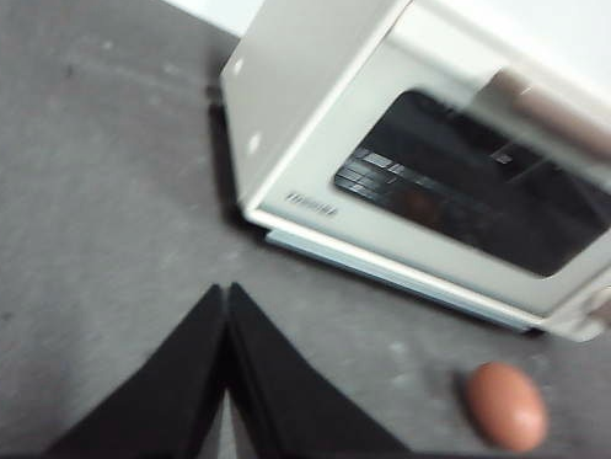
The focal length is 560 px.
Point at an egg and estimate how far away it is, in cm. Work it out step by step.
Location: (503, 398)
Edges: (476, 422), (537, 391)
Span in pixels = √((537 - 476)² + (422 - 391)²) = 68 px
Physical span ≈ 4.9 cm
Distance from the camera = focal length × physical span / span in pixels = 560 × 4.9 / 68 = 40.4 cm
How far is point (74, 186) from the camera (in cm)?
36.0
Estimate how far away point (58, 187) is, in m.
0.352
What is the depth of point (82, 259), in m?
0.317
